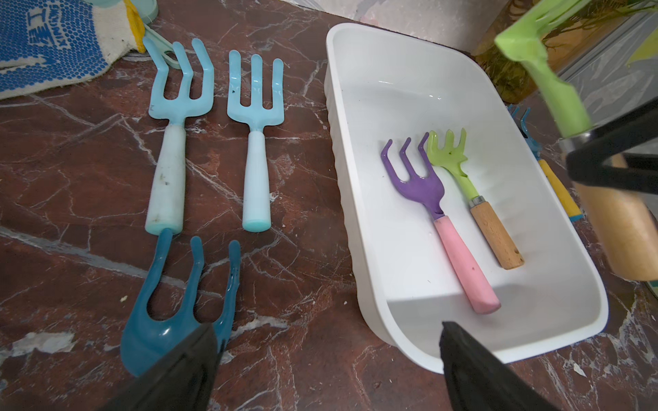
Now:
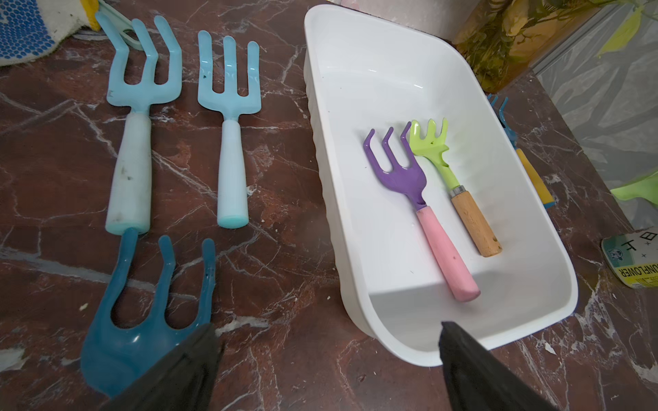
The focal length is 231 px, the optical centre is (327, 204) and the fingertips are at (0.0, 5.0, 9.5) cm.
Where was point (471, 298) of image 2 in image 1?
[491, 310]
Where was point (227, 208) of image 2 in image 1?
[251, 213]
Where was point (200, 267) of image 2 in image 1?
[226, 267]
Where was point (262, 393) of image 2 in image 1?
[280, 392]
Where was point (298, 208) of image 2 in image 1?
[317, 215]
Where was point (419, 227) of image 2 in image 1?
[436, 237]
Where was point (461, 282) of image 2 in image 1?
[480, 293]
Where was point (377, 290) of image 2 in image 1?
[394, 298]
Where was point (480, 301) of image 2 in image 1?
[501, 314]
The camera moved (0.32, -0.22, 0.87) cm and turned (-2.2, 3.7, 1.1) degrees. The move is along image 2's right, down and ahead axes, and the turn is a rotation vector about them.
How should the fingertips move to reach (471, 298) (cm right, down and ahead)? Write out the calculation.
In image 1: (491, 310)
Lens distortion: small
Corrected for the turn = (491, 310) rotated by (2.2, -3.7, -1.1) degrees = (469, 292)
Parallax in y = 292 - 298 = -6 px, too small to triangulate
Depth ~ 23.5 cm
Right of the camera ~ 14.6 cm
Down from the camera ~ 9.0 cm
Offset = (right, down, depth) - fingertips = (14.6, 9.0, 23.5) - (0.0, 5.0, 9.5) = (14.6, 4.0, 14.0) cm
Between the fingers? no
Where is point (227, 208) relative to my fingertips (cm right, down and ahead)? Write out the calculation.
In image 1: (251, 213)
Lens distortion: small
Corrected for the turn = (251, 213) rotated by (2.2, -3.7, -1.1) degrees = (234, 206)
Parallax in x = 234 - 227 = 7 px, too small to triangulate
Depth ~ 19.3 cm
Right of the camera = (x - centre x) * depth / focal length = (227 - 327) * 19.3 / 231 = -8.4 cm
Down from the camera = (y - centre y) * depth / focal length = (208 - 204) * 19.3 / 231 = 0.3 cm
Offset = (right, down, depth) - fingertips = (-8.4, 0.3, 19.3) - (0.0, 5.0, 9.5) = (-8.4, -4.7, 9.8) cm
Between the fingers? no
